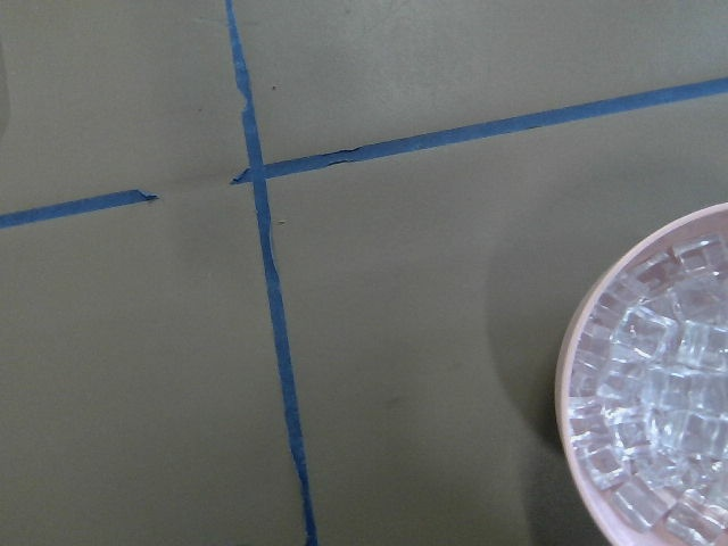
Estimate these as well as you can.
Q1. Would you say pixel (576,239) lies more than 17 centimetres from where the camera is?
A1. yes

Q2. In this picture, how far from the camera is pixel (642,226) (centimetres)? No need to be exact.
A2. Around 35 centimetres.

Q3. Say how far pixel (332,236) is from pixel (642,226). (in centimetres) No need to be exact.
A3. Estimated: 21 centimetres.

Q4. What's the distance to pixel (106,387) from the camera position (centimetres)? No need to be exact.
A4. 37 centimetres from the camera.

